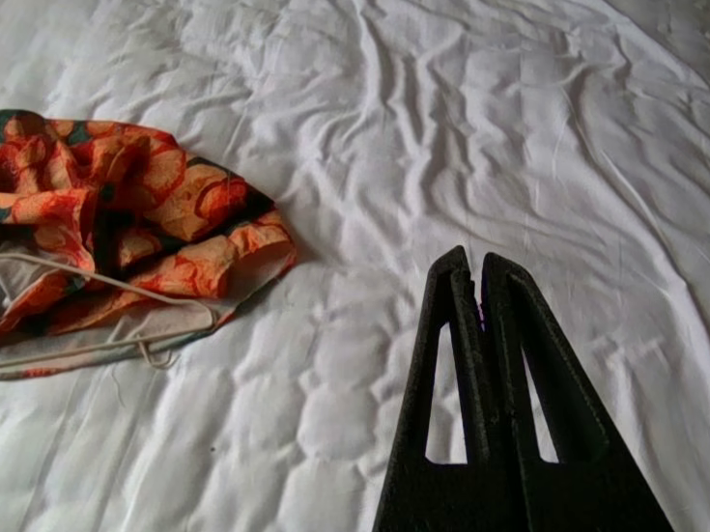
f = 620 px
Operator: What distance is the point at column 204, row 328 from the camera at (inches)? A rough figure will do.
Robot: Depth: 23 in.
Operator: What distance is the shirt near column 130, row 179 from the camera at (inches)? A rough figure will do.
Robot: Depth: 25 in.
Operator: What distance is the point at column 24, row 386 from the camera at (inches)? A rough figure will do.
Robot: Depth: 23 in.
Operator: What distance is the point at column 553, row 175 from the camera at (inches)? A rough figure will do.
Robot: Depth: 26 in.
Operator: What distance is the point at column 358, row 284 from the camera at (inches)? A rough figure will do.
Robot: Depth: 24 in.
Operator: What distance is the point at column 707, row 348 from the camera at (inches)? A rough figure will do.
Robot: Depth: 20 in.
